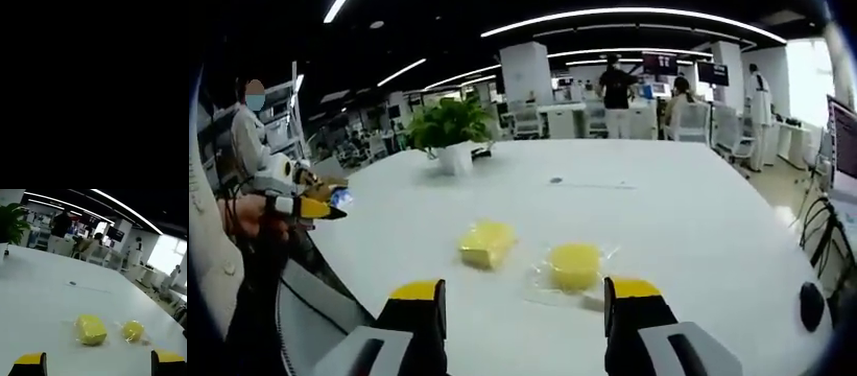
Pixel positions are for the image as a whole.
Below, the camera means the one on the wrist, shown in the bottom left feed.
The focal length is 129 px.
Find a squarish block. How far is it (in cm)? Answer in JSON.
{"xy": [91, 330], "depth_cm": 35.9}
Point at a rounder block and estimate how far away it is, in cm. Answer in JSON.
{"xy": [133, 330], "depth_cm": 44.8}
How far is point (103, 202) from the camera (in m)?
4.701
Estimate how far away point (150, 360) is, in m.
0.379
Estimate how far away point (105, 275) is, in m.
1.125
